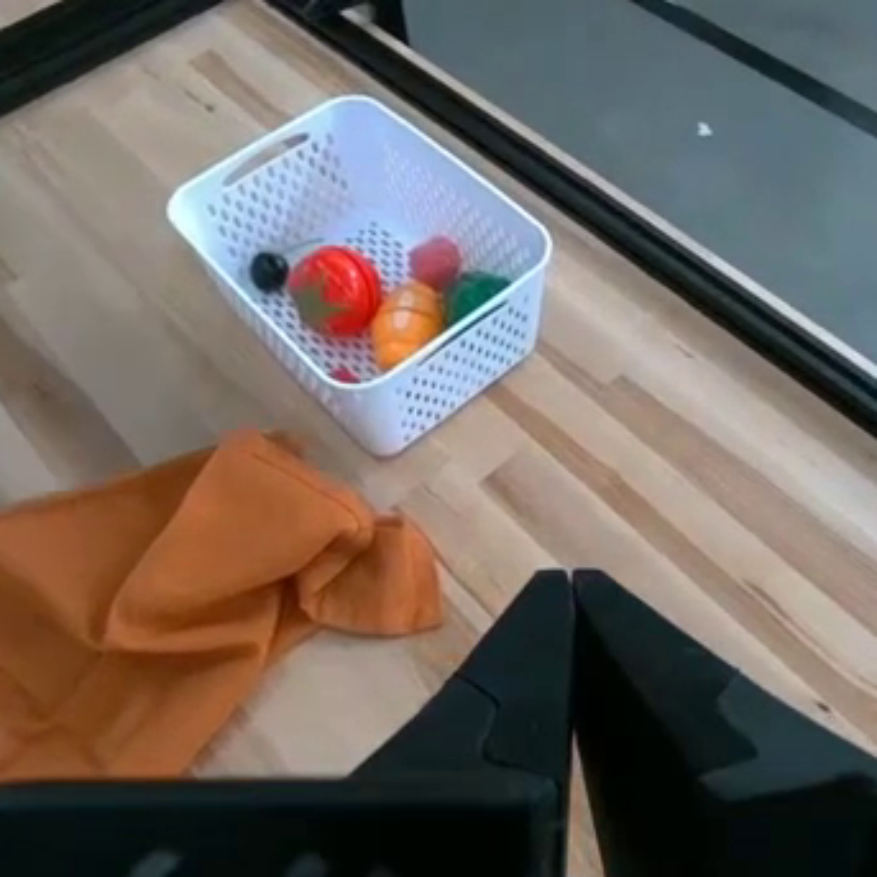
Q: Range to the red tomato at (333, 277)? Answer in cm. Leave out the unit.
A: 48.4
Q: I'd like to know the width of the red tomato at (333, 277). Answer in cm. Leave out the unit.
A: 5.3
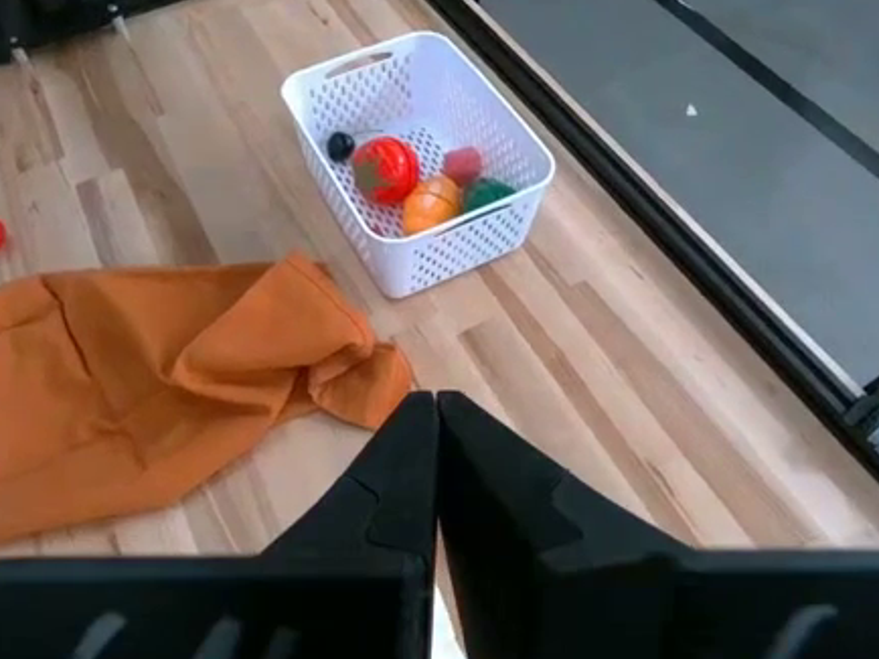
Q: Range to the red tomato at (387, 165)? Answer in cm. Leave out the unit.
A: 51.6
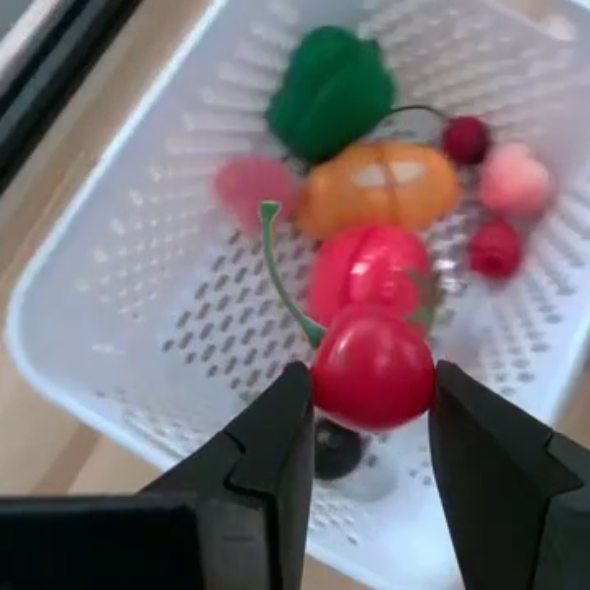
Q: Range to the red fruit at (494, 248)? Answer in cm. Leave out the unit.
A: 23.0
